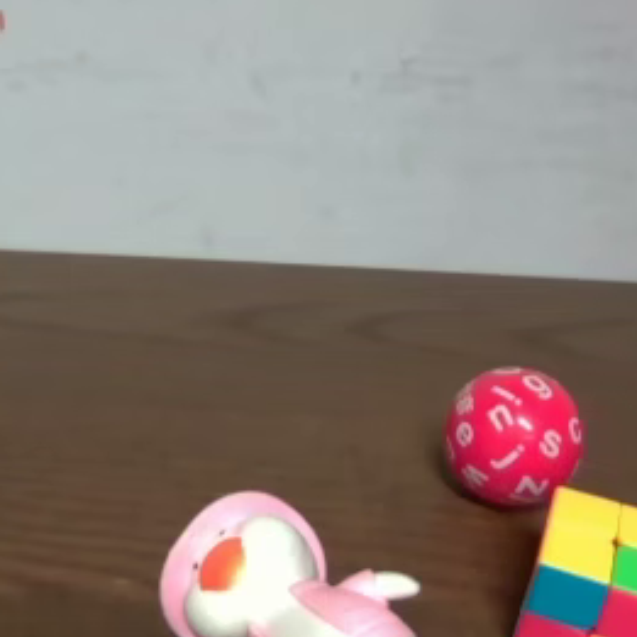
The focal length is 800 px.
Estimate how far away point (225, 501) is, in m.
0.295
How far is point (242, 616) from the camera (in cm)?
26.9
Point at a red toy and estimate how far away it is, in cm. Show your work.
Position in the image: (513, 430)
Opposite edges: (513, 367), (513, 503)
Size in the image = 503 - 367 = 136 px
Actual size: about 6.2 cm
Depth = focal length * actual size / size in the image = 800 * 6.2 / 136 = 36.5 cm
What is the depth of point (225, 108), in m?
0.545
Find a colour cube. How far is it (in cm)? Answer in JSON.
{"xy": [604, 601], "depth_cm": 27.3}
